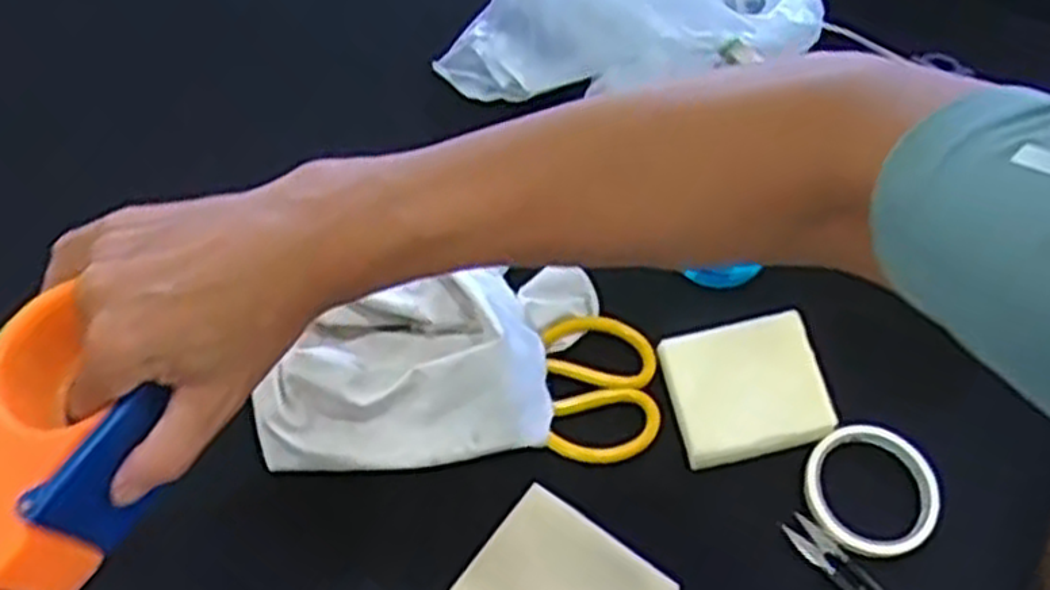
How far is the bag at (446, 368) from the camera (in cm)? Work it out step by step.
Edge pixels: (268, 372), (598, 313)
True size ~ 23.7 cm
Size in pixels = sqrt((598 - 268)**2 + (372 - 313)**2) = 335 px
Focal length ~ 960 px
Distance from the camera = focal length * true size / size in pixels = 960 * 23.7 / 335 = 67.9 cm
